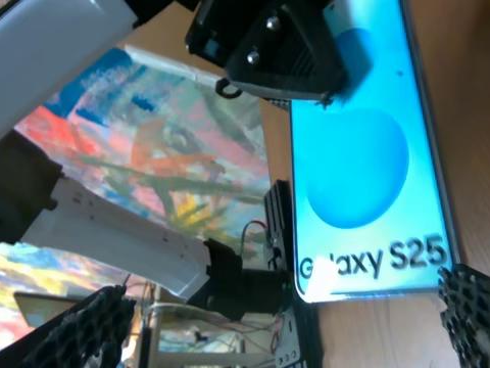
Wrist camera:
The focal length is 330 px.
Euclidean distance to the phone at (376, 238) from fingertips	4.6 cm
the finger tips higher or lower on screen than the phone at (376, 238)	lower
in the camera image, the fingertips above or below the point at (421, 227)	below
